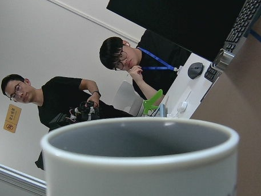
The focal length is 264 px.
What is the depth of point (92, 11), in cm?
252.6
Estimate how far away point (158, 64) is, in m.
1.643
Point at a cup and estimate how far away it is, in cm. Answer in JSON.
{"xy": [143, 195], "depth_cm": 8.6}
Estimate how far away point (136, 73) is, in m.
1.623
